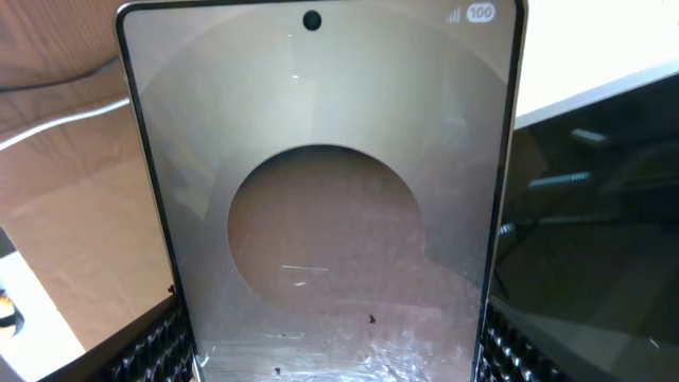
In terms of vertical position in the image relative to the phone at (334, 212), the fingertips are further down.
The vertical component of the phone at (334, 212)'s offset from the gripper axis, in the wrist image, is 34mm up.
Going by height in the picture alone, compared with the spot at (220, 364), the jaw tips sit higher.
